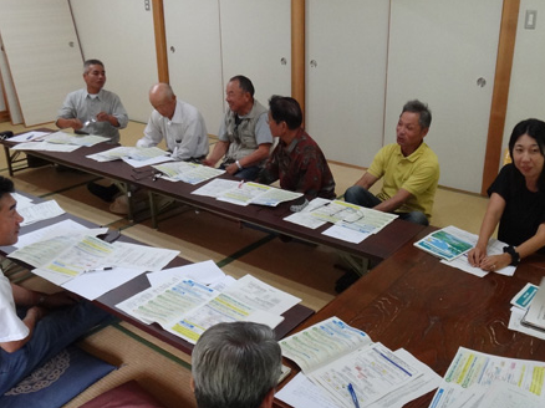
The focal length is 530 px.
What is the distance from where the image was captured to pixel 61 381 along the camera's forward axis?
227 cm

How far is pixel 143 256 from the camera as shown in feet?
7.50

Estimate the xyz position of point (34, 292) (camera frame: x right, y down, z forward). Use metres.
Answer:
(-1.04, 0.39, 2.41)

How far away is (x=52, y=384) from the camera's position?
7.40 feet

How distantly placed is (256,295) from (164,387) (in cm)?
67

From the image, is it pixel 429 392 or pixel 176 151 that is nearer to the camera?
pixel 429 392

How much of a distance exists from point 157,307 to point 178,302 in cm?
7

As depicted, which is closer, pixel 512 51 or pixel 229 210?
pixel 229 210

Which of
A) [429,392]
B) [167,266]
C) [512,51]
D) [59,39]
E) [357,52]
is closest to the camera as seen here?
[429,392]

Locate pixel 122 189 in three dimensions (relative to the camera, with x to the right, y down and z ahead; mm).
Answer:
(-1094, -106, 3987)

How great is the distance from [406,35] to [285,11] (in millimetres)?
1261

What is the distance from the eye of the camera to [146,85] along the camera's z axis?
21.1 ft

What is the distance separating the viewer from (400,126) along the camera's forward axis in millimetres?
2892

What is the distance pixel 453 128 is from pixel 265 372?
364 cm

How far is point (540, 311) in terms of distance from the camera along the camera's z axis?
1.73m

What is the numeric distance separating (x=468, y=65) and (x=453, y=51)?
0.53 feet

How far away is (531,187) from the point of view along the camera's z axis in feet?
7.28

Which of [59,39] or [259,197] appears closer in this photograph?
[259,197]

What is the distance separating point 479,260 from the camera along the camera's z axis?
81.5 inches

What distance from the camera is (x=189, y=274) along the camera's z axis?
2121mm

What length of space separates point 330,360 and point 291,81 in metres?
3.93

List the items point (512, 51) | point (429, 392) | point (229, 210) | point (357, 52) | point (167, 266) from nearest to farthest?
1. point (429, 392)
2. point (167, 266)
3. point (229, 210)
4. point (512, 51)
5. point (357, 52)

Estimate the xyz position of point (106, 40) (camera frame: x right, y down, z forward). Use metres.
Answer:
(-2.04, -2.02, 6.69)
